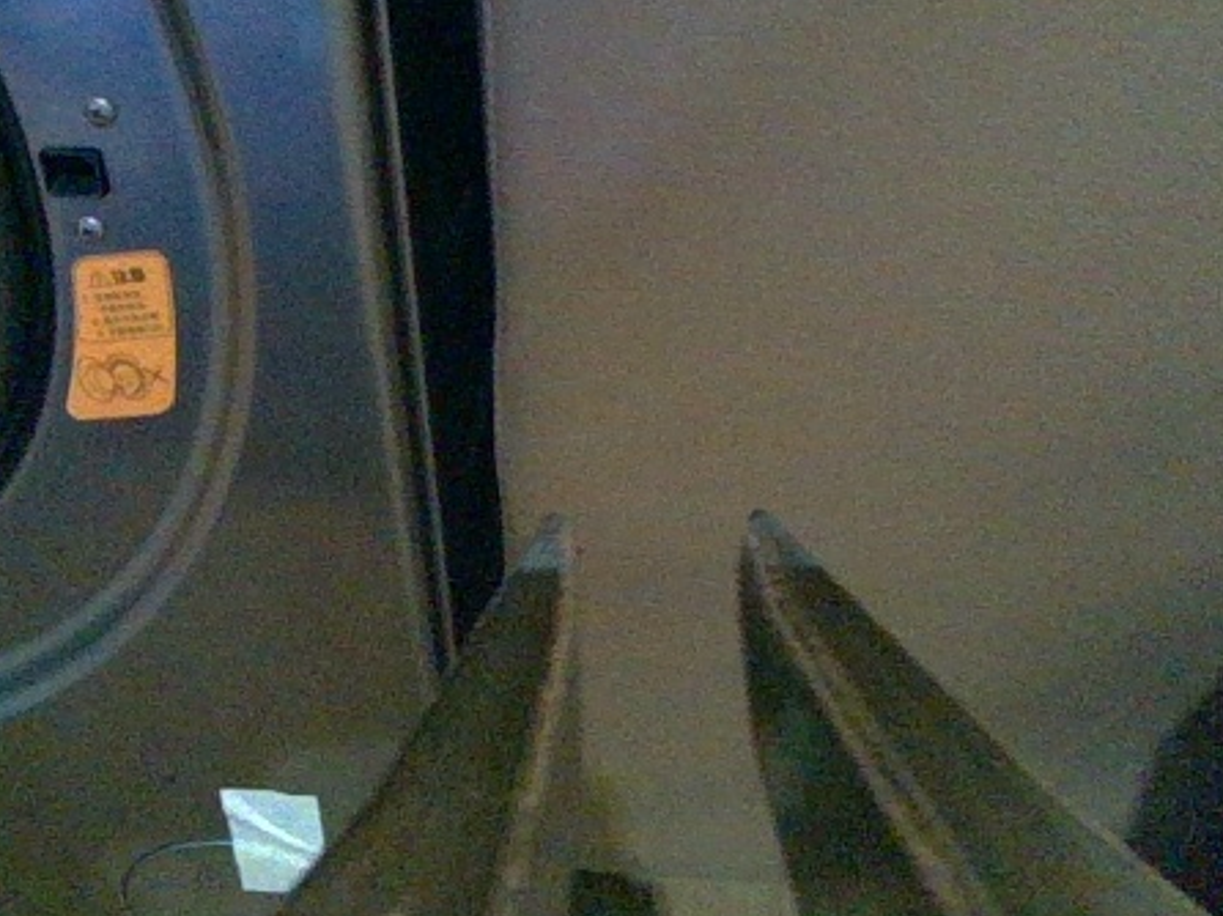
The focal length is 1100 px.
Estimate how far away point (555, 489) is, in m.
0.392
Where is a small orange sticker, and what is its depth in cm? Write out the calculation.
Location: (122, 335)
Opposite edges: (72, 335), (176, 335)
Size in pixels = 176 − 72 = 104 px
True size ≈ 3.5 cm
Depth = focal length × true size ÷ size in pixels = 1100 × 3.5 ÷ 104 = 37.0 cm
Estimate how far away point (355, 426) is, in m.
0.359
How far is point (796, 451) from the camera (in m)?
0.372
